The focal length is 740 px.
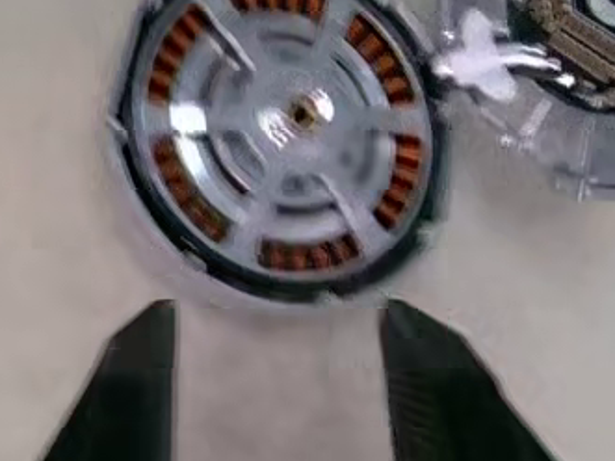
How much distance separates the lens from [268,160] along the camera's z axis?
179 millimetres

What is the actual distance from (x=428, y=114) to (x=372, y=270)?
4.4 cm

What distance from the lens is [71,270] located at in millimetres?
158

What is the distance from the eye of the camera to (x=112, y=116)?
6.63 inches

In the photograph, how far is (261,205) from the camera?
0.176 meters

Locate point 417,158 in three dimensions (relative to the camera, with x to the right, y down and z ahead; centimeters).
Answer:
(2.7, -1.8, 19.0)

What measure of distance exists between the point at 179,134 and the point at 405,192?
5.8 cm

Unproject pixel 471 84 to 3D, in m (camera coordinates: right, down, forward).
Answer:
(0.039, -0.036, 0.186)

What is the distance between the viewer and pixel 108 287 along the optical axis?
0.526ft

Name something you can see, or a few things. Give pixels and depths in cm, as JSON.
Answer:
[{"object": "spoked rotor", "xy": [285, 129], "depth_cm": 18.3}]

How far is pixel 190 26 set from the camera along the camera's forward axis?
0.180m

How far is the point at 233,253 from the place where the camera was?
0.561ft

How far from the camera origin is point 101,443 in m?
0.069

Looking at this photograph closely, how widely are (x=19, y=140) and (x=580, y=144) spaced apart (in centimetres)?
12.9
